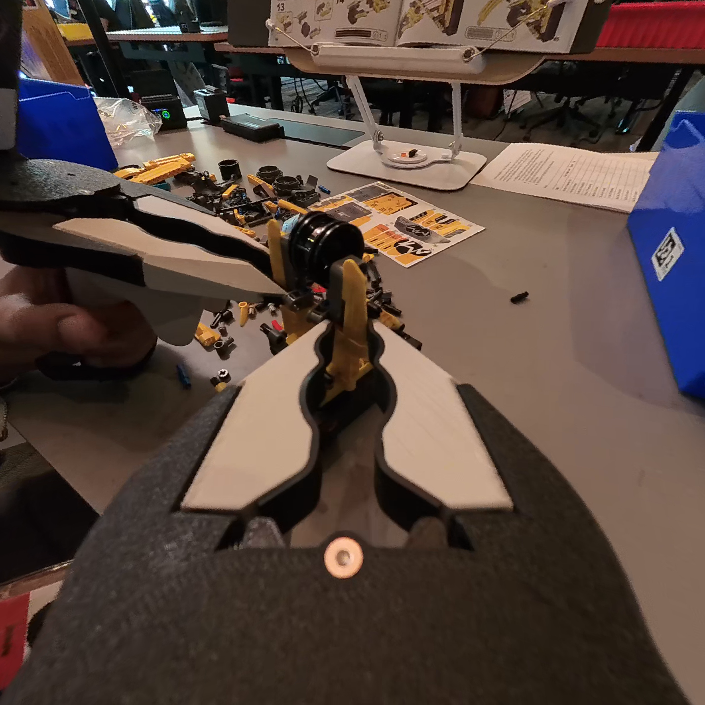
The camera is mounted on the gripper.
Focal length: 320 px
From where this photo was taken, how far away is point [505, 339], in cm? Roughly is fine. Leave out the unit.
25
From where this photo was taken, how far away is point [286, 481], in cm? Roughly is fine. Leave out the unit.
7
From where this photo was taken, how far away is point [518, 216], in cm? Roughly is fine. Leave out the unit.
39
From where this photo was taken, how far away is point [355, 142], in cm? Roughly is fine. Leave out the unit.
61
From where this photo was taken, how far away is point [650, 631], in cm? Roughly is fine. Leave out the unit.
13
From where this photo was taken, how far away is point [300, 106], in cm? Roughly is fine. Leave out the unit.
188
